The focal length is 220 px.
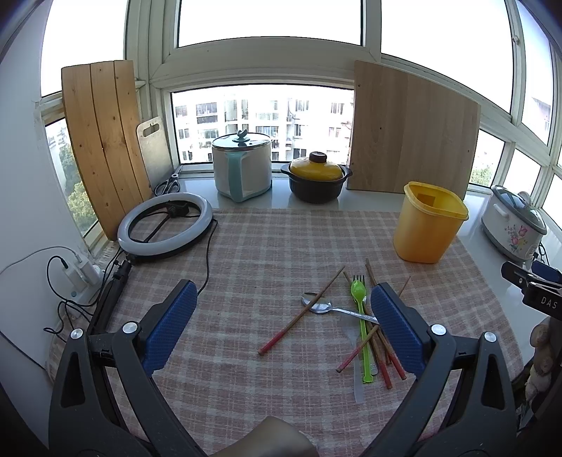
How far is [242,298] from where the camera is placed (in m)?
0.337

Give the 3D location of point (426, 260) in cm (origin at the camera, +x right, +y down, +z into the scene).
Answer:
(31.5, 8.3, 38.8)

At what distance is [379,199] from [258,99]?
1.666 feet

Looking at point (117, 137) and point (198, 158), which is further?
point (198, 158)

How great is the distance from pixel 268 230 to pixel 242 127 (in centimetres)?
41.6

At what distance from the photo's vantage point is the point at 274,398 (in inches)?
8.16

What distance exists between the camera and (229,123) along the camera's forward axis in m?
0.680

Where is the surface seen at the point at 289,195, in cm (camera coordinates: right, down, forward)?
(2.2, -7.5, 61.6)

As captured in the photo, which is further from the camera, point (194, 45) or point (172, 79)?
point (172, 79)

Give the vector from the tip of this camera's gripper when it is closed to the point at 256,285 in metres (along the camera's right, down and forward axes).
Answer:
(-0.043, 0.076, 0.230)

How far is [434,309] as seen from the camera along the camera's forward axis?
30.1 centimetres

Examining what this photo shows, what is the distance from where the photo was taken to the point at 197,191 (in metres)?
0.631

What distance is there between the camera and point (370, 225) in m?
0.505

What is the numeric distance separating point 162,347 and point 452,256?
0.585 m

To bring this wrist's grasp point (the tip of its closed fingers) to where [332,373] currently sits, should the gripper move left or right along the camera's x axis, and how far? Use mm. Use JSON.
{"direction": "right", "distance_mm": 69}

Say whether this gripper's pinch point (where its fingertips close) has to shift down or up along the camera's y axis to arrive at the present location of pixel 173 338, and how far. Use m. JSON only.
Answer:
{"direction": "down", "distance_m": 0.017}

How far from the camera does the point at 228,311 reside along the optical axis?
31.5 centimetres

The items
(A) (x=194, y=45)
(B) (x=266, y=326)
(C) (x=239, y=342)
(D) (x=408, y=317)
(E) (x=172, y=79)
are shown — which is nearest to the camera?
(D) (x=408, y=317)

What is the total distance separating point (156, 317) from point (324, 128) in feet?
2.443

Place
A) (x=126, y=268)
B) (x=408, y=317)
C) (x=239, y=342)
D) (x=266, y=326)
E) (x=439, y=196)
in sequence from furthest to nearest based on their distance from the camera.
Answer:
(x=439, y=196)
(x=126, y=268)
(x=266, y=326)
(x=239, y=342)
(x=408, y=317)

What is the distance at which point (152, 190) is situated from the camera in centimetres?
60.7

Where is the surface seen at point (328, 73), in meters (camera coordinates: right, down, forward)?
(0.137, -0.432, 0.515)

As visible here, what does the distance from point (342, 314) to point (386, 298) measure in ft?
0.848

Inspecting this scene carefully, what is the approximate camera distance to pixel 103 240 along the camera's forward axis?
412 mm

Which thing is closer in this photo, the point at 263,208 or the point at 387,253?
the point at 387,253

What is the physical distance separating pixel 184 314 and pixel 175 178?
2.251 ft

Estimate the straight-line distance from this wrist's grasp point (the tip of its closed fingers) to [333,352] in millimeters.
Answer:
214
